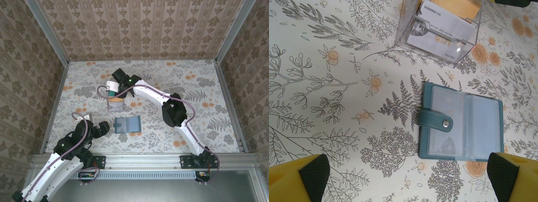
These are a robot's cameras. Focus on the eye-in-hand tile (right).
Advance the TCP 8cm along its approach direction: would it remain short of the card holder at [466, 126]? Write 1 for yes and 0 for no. 1
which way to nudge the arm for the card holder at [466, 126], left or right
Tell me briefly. Confirmed: right.
